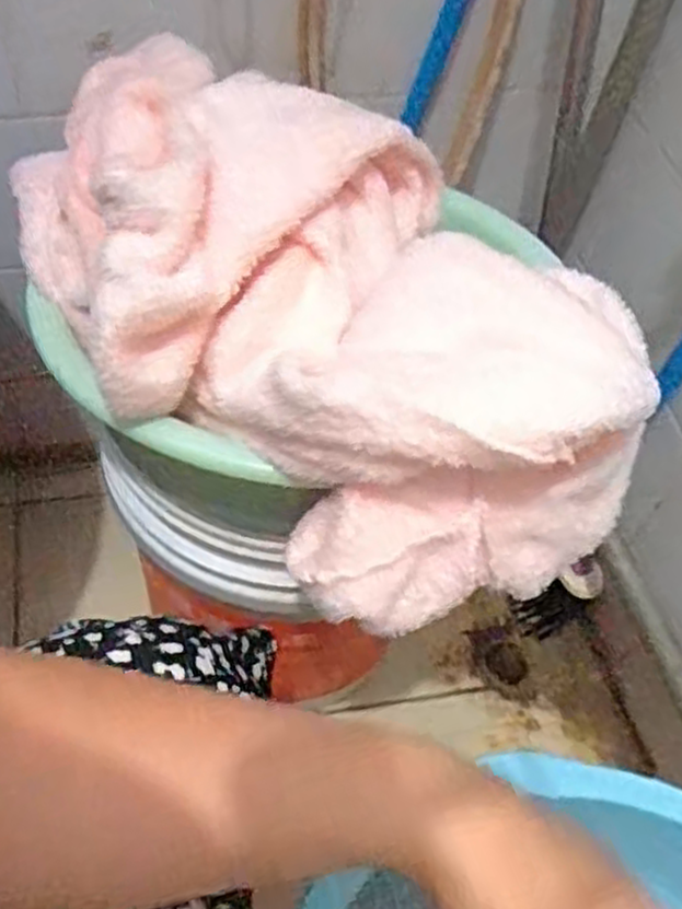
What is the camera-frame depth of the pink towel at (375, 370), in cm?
48.4
